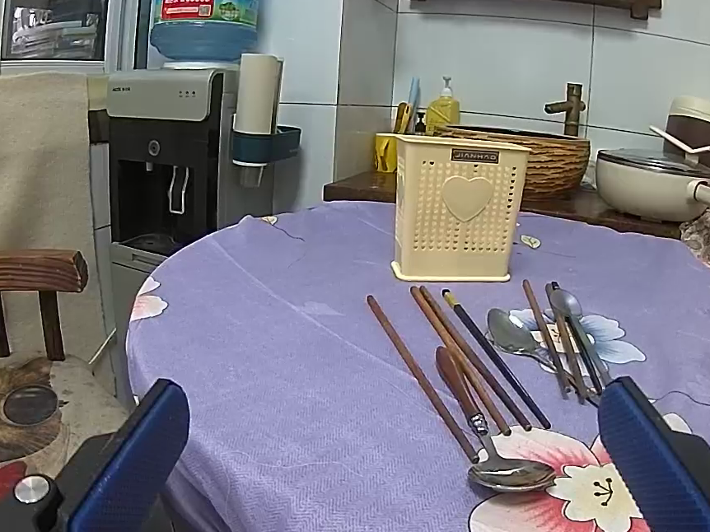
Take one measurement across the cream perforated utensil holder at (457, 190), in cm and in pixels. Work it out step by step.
Real span ~ 13.8 cm
Edges: (396, 207), (517, 213)
Span in the image = sqrt((517 - 396)**2 + (213 - 207)**2) = 121 px
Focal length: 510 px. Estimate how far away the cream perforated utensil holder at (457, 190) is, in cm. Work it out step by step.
Distance from the camera = focal length * real span / span in the image = 510 * 13.8 / 121 = 58.2 cm
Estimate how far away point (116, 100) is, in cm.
101.6
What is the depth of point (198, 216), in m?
1.03
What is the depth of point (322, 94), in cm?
118.4
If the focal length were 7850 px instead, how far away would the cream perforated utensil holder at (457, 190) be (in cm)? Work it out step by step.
Distance from the camera = focal length * real span / span in the image = 7850 * 13.8 / 121 = 895.3 cm
